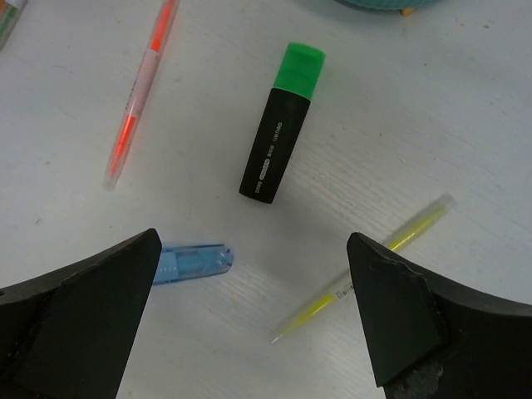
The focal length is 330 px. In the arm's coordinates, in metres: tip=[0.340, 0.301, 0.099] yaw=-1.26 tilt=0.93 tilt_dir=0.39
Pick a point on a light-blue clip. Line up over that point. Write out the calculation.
Light-blue clip: pixel (191, 262)
Spot straight below the gripper: (268, 232)
Gap right in the image ≈ -0.051 m
Gap up in the image ≈ -0.020 m
Image right, in the arm's axes = (cos(yaw), sin(yaw)) = (cos(-1.26), sin(-1.26)) = (0.306, -0.952)
Image up, in the arm's axes = (-sin(yaw), cos(yaw)) = (0.952, 0.306)
Move = gap right × image right + gap up × image up = -0.051 × (0.306, -0.952) + (-0.020) × (0.952, 0.306) = (-0.035, 0.042) m
Goal = tip + move = (0.340, 0.301) + (-0.035, 0.042) = (0.305, 0.343) m
Distance to move = √((-0.035)² + 0.042²) = 0.055 m
Already lined up (within 0.02 m)? 0.055 ≥ 0.02, so no
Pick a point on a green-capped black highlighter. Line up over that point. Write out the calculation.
Green-capped black highlighter: pixel (280, 158)
Spot straight below the gripper: (268, 232)
Gap right in the image ≈ 0.008 m
Gap up in the image ≈ 0.049 m
Image right, in the arm's axes = (cos(yaw), sin(yaw)) = (cos(-1.26), sin(-1.26)) = (0.306, -0.952)
Image up, in the arm's axes = (-sin(yaw), cos(yaw)) = (0.952, 0.306)
Move = gap right × image right + gap up × image up = 0.008 × (0.306, -0.952) + 0.049 × (0.952, 0.306) = (0.049, 0.007) m
Goal = tip + move = (0.340, 0.301) + (0.049, 0.007) = (0.389, 0.308) m
Distance to move = √(0.049² + 0.007²) = 0.049 m
Already lined up (within 0.02 m)? 0.049 ≥ 0.02, so no
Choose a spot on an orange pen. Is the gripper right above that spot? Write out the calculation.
Orange pen: pixel (140, 91)
Spot straight below the gripper: (268, 232)
Gap right in the image ≈ -0.092 m
Gap up in the image ≈ 0.098 m
Image right, in the arm's axes = (cos(yaw), sin(yaw)) = (cos(-1.26), sin(-1.26)) = (0.306, -0.952)
Image up, in the arm's axes = (-sin(yaw), cos(yaw)) = (0.952, 0.306)
Move = gap right × image right + gap up × image up = -0.092 × (0.306, -0.952) + 0.098 × (0.952, 0.306) = (0.065, 0.118) m
Goal = tip + move = (0.340, 0.301) + (0.065, 0.118) = (0.405, 0.419) m
Distance to move = √(0.065² + 0.118²) = 0.135 m
Lined up (within 0.02 m)? 0.135 ≥ 0.02, so no
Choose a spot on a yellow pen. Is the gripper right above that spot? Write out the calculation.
Yellow pen: pixel (406, 238)
Spot straight below the gripper: (268, 232)
Gap right in the image ≈ 0.093 m
Gap up in the image ≈ -0.004 m
Image right, in the arm's axes = (cos(yaw), sin(yaw)) = (cos(-1.26), sin(-1.26)) = (0.306, -0.952)
Image up, in the arm's axes = (-sin(yaw), cos(yaw)) = (0.952, 0.306)
Move = gap right × image right + gap up × image up = 0.093 × (0.306, -0.952) + (-0.004) × (0.952, 0.306) = (0.025, -0.090) m
Goal = tip + move = (0.340, 0.301) + (0.025, -0.090) = (0.365, 0.211) m
Distance to move = √(0.025² + (-0.090)²) = 0.093 m
Lined up (within 0.02 m)? 0.093 ≥ 0.02, so no
